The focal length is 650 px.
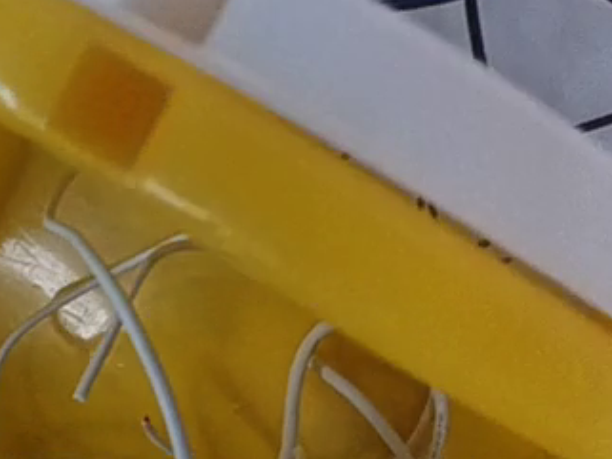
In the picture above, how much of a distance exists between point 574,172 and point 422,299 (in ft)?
0.049

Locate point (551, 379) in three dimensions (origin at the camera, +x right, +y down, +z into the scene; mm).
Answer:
(19, 12, 48)

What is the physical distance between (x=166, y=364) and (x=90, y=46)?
98 millimetres

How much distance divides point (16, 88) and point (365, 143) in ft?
0.082

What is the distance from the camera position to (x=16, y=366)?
0.131 m

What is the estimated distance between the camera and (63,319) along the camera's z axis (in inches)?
5.06

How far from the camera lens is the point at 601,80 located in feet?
0.382

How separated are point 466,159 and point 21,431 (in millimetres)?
129

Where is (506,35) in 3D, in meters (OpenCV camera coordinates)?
(0.038, -0.035, 0.115)

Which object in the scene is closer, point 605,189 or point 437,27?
point 605,189

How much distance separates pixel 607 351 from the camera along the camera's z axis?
0.157 feet

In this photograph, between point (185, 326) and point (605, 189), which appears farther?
point (185, 326)

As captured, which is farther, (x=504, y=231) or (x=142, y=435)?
(x=142, y=435)

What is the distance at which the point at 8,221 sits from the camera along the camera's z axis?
12.3cm

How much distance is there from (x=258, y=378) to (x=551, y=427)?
0.088 metres

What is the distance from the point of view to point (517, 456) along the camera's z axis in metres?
0.135

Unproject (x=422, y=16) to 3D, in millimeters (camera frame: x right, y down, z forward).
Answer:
(22, -39, 114)

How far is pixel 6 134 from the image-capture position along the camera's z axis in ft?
0.350

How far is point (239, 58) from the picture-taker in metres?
0.042

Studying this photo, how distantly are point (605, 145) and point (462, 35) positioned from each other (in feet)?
0.118

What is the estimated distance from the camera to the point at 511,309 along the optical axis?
0.153ft
